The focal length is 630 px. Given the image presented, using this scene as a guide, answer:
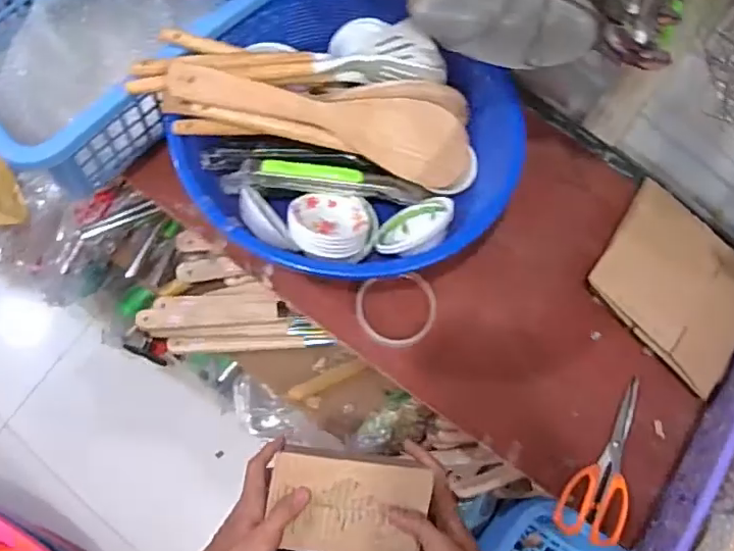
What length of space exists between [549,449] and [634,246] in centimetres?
23.8

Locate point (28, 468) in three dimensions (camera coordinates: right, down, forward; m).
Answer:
(-0.830, 0.497, 1.353)

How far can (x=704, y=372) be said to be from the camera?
2.096ft

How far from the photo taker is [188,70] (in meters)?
0.535

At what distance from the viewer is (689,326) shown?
2.120 ft

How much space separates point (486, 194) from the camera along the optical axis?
0.613 m

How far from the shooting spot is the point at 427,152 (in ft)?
2.137

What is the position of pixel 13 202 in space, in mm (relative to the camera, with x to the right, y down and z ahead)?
(-609, -124, 960)

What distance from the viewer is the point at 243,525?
1.565 ft

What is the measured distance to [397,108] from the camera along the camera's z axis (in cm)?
63.9

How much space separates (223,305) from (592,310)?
1.878 ft

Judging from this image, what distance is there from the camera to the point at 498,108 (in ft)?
2.051

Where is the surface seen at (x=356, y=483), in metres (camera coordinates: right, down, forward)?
(-0.005, 0.170, 0.495)

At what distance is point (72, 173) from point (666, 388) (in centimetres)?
70.7

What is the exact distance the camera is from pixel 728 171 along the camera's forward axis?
686mm
